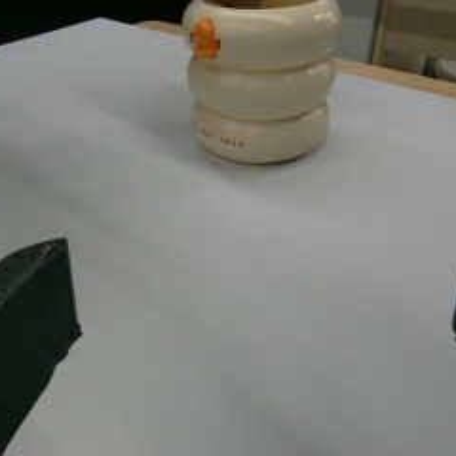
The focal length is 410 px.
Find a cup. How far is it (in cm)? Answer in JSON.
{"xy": [263, 71], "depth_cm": 24.8}
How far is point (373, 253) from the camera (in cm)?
22.1
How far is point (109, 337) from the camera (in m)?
0.186
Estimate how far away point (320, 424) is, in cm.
15.3
